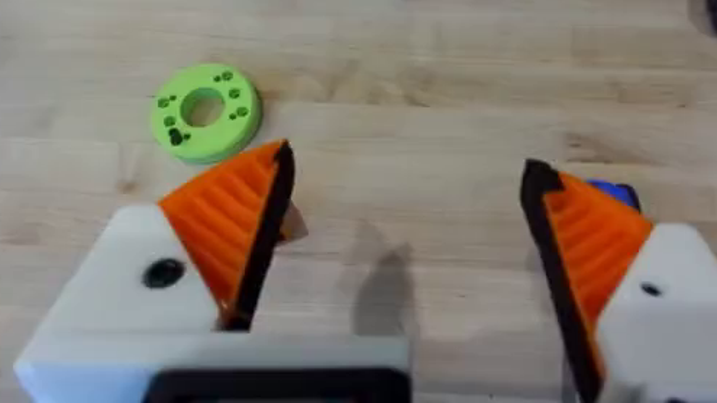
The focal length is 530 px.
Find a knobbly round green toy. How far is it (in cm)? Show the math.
Pixel: (207, 83)
Opposite edges: (169, 151), (243, 76)
Span in the image = sqrt((243 - 169)**2 + (151 - 76)**2) = 105 px
True span ~ 8.7 cm
Distance = focal length * true span / span in the image = 530 * 8.7 / 105 = 43.9 cm
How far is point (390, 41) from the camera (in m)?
0.491
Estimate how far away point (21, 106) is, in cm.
47.1
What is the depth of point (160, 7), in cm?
51.0
